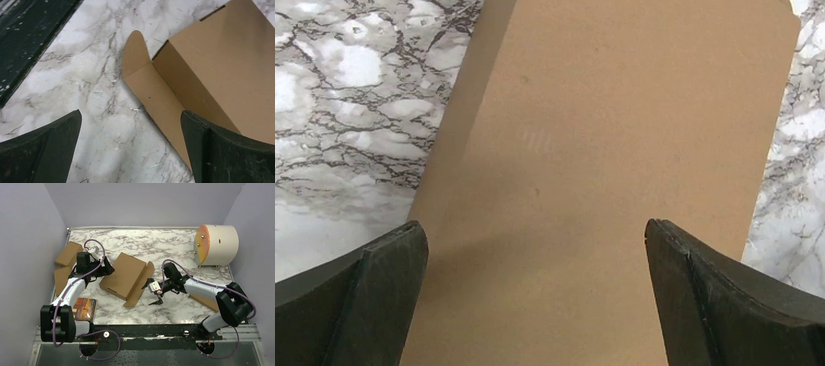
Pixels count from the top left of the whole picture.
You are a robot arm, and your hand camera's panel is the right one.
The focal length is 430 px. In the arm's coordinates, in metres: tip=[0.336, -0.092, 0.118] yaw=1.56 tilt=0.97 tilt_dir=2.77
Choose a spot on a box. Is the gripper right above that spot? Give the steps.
Box: at (608, 127)
Going straight down, the gripper lands at: (497, 220)
Gap right in the picture: about 0.057 m
Gap up in the picture: about 0.043 m
Picture right, in the arm's axes = (cos(yaw), sin(yaw)) = (cos(1.56), sin(1.56)) = (0.011, 1.000)
Picture up, in the arm's axes = (-sin(yaw), cos(yaw)) = (-1.000, 0.011)
Move = gap right * picture right + gap up * picture up = 0.057 * (0.011, 1.000) + 0.043 * (-1.000, 0.011) = (-0.042, 0.057) m
Target = tip + move = (0.336, -0.092) + (-0.042, 0.057) = (0.294, -0.035) m
Distance to move = sqrt((-0.042)^2 + 0.057^2) = 0.071 m
Lined up (within 0.02 m)? 0.071 >= 0.02, so no
